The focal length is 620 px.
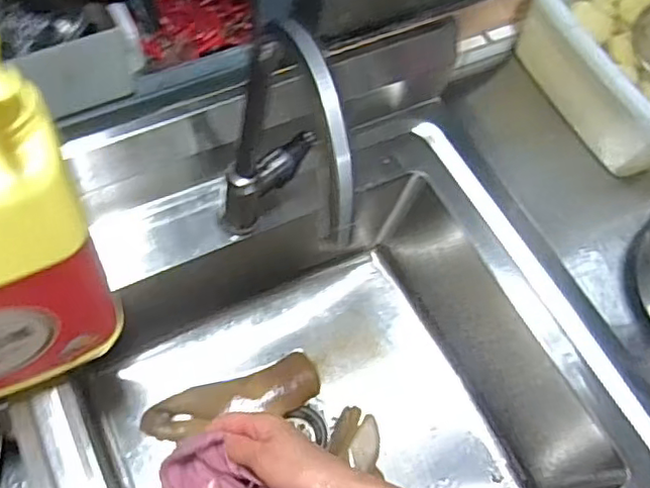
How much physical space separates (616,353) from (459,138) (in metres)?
0.33

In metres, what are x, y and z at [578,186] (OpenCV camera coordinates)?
(0.324, -0.074, 0.875)

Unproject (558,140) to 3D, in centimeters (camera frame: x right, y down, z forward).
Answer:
(30.5, -13.7, 89.2)

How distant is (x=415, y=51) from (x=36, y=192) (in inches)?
23.05

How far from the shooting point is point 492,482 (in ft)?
2.86

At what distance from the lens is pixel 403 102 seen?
2.830 feet

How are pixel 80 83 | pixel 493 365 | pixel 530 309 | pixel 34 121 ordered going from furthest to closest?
pixel 493 365 > pixel 530 309 > pixel 80 83 > pixel 34 121

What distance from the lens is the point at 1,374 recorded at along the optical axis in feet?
1.66

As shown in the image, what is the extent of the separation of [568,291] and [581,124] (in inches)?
9.69

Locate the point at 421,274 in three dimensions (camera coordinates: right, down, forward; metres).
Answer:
(0.130, 0.046, 0.922)

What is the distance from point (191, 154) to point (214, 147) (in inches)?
1.19

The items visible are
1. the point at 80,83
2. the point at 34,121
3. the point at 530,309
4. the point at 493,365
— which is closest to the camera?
the point at 34,121

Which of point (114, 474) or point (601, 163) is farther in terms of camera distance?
point (601, 163)

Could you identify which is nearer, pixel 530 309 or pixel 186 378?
pixel 530 309

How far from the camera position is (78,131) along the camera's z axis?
70.5 centimetres

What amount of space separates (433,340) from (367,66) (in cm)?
40.4

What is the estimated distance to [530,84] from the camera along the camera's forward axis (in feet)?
2.98

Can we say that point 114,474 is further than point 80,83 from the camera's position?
Yes

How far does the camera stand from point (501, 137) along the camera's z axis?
0.89 metres

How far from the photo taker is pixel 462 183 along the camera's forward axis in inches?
31.86

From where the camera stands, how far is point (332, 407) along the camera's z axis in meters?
0.89

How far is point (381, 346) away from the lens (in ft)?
3.08

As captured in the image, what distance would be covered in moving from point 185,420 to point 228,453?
14.22 inches
